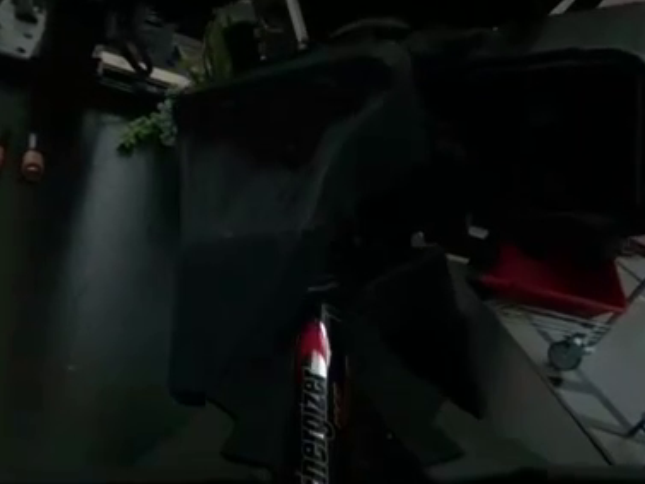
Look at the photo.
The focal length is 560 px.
Q: From this vantage point, how far off is the surface at column 245, row 127?
A: Close to 128 millimeters.
Q: please estimate depth for the surface at column 147, row 370
A: Roughly 257 millimeters.
Q: At what distance from the camera does the surface at column 146, row 245 appear?
A: I'd say 343 millimeters.
Q: The surface at column 223, row 447 closer than the surface at column 134, row 141? True or false?
A: True
Q: What depth does the camera see the surface at column 372, row 91 at?
A: 122 millimeters.
Q: Please report the distance between the lens and the surface at column 296, row 228.
A: The camera is 108 millimeters from the surface at column 296, row 228.
Q: Let me check the distance from the surface at column 147, row 370 to the surface at column 134, row 141.
A: The distance is about 260 millimeters.
